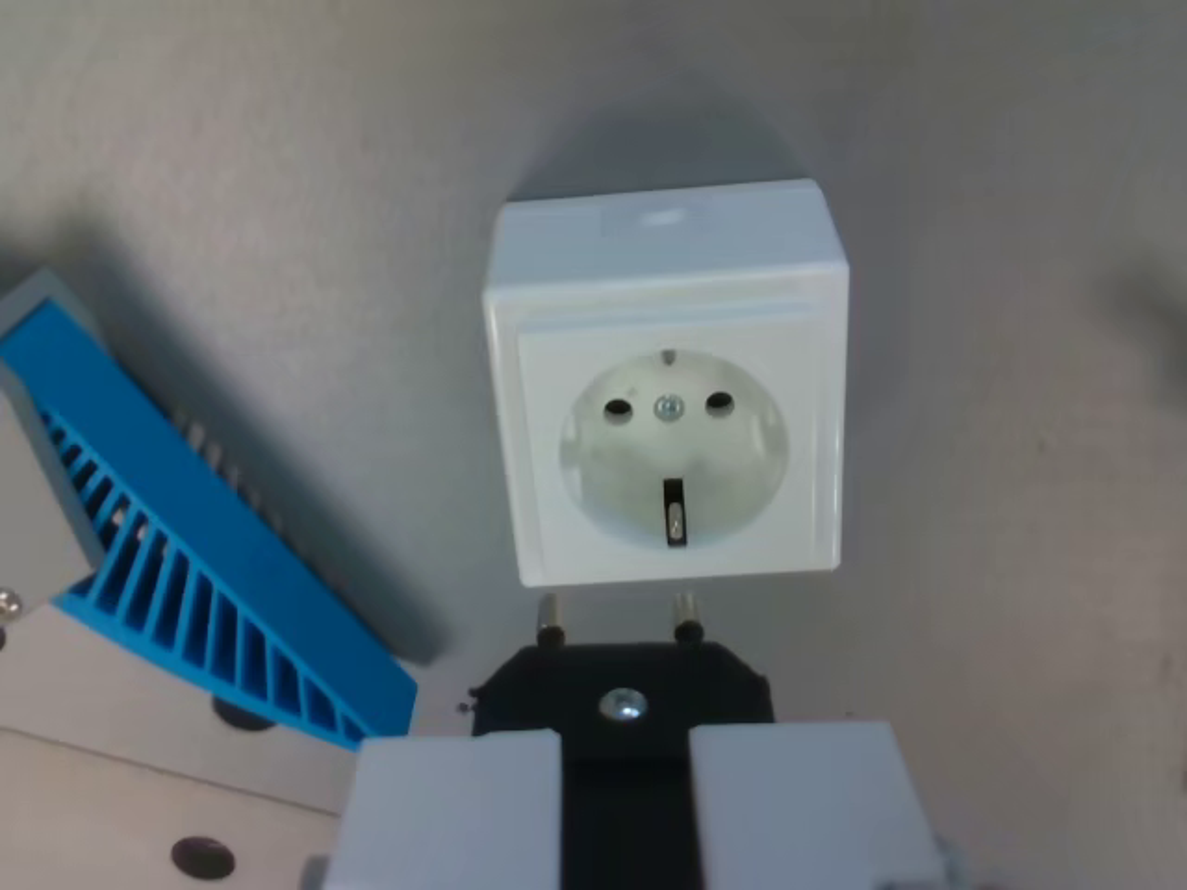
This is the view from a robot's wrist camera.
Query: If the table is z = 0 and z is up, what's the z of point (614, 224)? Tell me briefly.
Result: Its height is 20 mm.
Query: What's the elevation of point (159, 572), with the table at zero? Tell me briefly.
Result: It's 32 mm up.
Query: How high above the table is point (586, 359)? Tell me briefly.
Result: Its height is 51 mm.
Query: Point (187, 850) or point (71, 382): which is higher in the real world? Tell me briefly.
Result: Point (71, 382) is higher.
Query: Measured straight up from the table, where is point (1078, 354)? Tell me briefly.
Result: It's 0 mm up.
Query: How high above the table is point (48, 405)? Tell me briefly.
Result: It's 33 mm up.
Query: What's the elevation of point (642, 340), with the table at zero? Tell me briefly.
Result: Its height is 50 mm.
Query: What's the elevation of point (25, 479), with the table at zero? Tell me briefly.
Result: Its height is 40 mm.
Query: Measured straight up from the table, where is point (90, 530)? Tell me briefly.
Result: Its height is 36 mm.
